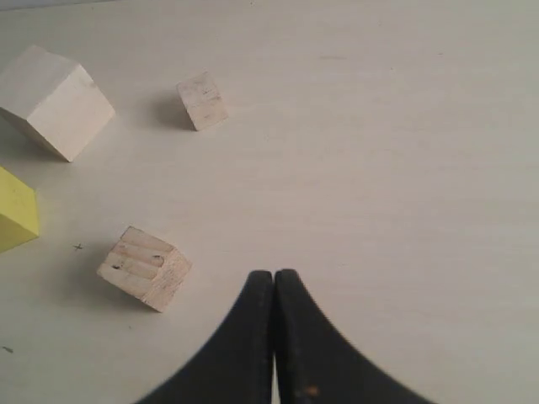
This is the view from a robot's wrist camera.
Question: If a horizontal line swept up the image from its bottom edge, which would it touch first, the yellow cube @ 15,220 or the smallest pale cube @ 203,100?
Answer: The yellow cube

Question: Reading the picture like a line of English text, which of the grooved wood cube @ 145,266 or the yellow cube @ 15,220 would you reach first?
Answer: The yellow cube

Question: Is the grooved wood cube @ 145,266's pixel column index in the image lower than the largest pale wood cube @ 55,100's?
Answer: No

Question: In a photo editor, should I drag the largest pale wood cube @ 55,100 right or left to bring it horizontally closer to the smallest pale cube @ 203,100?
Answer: Right

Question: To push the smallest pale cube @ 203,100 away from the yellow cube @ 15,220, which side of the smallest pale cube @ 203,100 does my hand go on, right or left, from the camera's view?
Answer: Left

